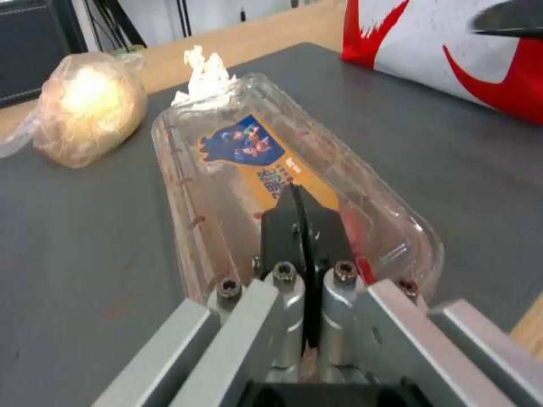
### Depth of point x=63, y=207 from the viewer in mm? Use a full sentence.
The distance between the lens and point x=63, y=207 is 221 mm.

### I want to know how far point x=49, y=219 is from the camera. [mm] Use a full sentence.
Point x=49, y=219 appears at a camera distance of 211 mm.

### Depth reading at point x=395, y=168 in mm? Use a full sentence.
The scene depth at point x=395, y=168 is 207 mm.

